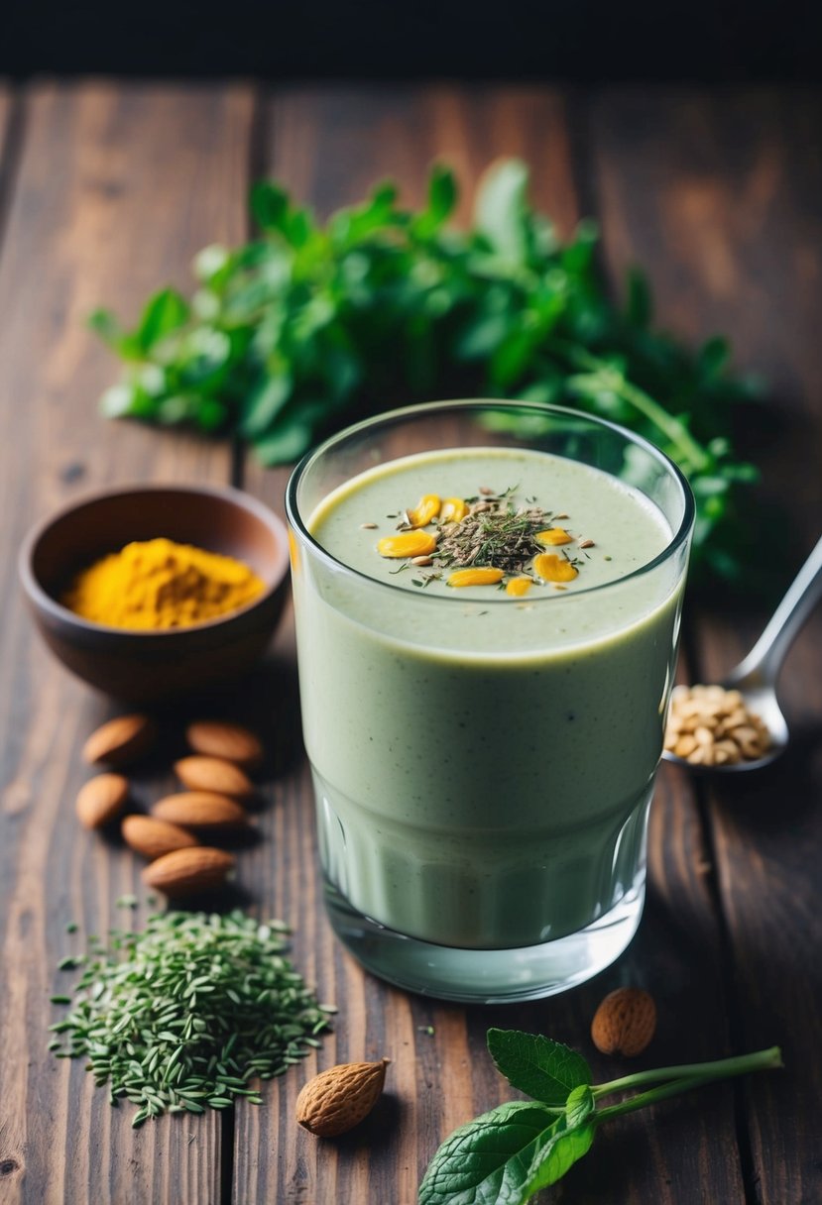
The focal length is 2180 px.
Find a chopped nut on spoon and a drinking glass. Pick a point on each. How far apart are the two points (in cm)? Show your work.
Chopped nut on spoon: at (714, 726), depth ≈ 51.4 cm
Drinking glass: at (485, 729), depth ≈ 42.2 cm
Gap in the image plane ≈ 5.7 cm
Depth gap = 51.4 - 42.2 = 9.2 cm
Distance = √(gap in the image plane² + depth gap²) = √(5.7² + 9.2²) = 10.8 cm
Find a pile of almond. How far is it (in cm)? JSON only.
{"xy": [180, 811], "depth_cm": 49.9}
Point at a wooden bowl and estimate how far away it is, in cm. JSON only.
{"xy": [164, 647], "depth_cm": 51.1}
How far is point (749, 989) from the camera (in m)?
0.464
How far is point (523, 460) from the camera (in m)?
0.466
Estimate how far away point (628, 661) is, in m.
0.425
